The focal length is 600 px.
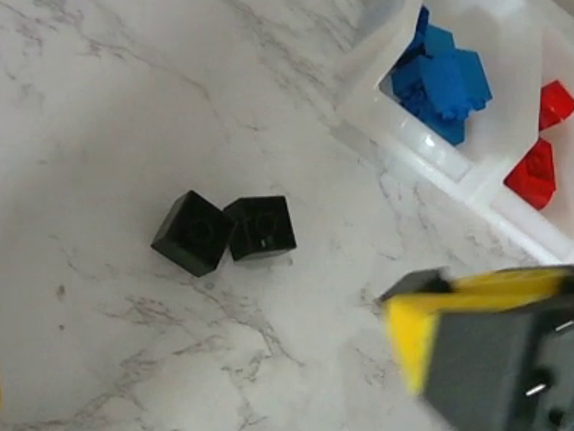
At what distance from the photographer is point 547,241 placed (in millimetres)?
461

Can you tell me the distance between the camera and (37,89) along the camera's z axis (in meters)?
0.31

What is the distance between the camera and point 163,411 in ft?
0.97

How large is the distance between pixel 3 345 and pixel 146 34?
0.19 meters

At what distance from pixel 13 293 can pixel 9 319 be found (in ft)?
0.04

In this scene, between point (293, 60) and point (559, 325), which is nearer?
point (559, 325)

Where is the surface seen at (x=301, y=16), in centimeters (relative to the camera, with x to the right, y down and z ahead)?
(1.1, -14.7, 43.6)

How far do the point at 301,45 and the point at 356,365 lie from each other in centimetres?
22.4

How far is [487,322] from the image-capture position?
0.688ft

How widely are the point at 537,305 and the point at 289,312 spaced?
0.17 m

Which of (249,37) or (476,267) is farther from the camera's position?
(476,267)

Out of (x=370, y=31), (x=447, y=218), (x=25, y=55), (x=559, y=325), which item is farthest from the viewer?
(x=447, y=218)

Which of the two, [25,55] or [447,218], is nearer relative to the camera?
[25,55]

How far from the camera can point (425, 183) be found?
46.0 cm

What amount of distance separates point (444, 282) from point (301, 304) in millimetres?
117

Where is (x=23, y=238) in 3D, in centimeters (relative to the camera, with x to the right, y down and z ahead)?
(-12.3, 1.1, 28.1)

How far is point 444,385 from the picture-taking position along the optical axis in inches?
8.81

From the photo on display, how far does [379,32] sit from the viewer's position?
398mm

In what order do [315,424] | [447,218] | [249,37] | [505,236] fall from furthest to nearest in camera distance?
[505,236] → [447,218] → [249,37] → [315,424]

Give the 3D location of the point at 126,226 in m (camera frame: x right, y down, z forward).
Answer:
(-0.083, 0.005, 0.312)

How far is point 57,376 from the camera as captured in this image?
10.74 inches

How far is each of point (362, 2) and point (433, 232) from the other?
0.20 meters

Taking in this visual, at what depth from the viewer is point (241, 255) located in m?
0.33
